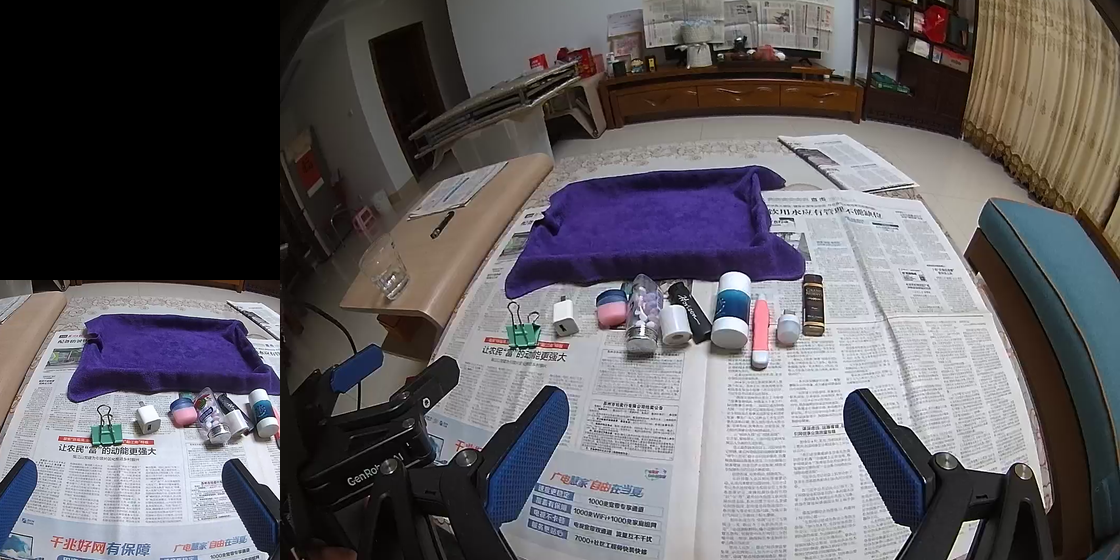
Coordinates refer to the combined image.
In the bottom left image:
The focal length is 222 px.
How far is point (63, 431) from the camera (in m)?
0.31
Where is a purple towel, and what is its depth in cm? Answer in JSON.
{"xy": [169, 355], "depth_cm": 42.7}
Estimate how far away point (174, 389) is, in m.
0.36
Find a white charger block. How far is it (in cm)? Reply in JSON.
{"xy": [148, 423], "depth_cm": 29.1}
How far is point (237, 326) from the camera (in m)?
0.46
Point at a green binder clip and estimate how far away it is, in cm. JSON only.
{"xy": [106, 432], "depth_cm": 29.2}
